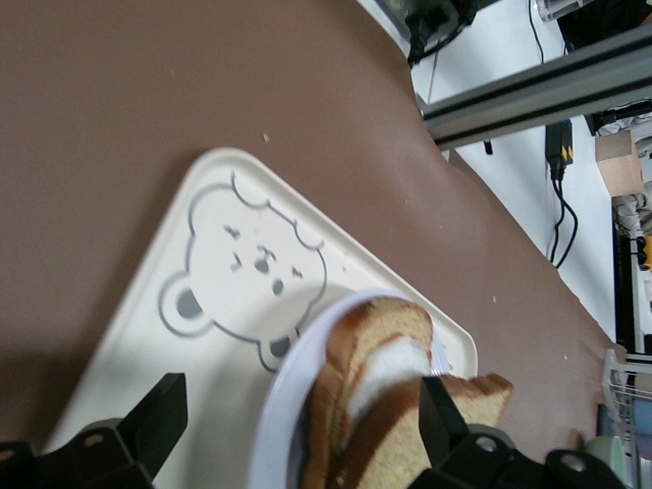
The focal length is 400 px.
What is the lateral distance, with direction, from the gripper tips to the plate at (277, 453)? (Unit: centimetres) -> left 2.0
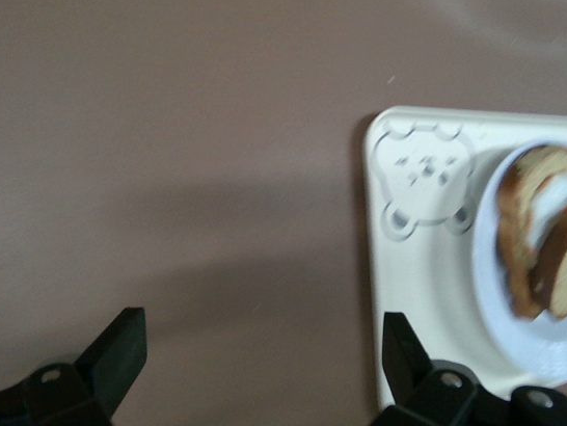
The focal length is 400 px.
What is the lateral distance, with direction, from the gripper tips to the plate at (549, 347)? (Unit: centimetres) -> right 26.3
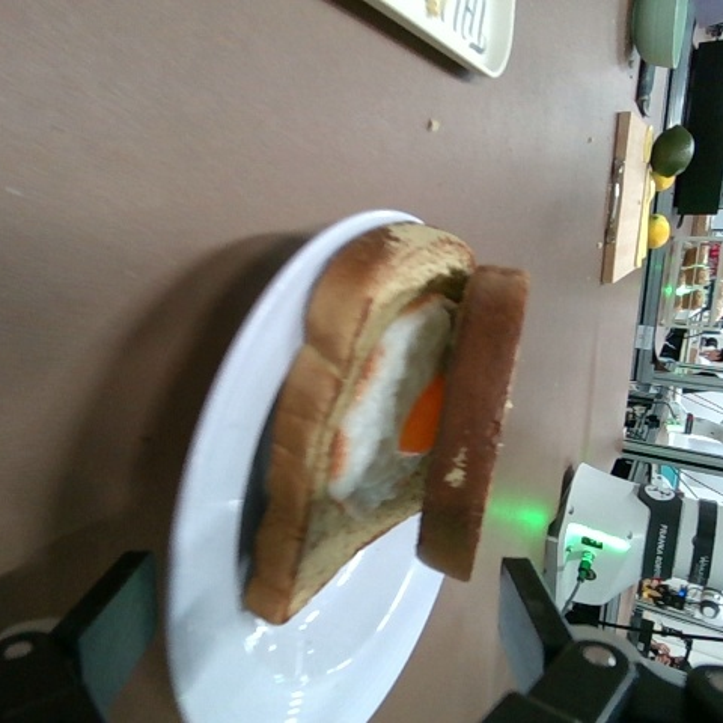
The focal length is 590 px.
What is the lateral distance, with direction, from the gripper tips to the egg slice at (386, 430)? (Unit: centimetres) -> right 1.7
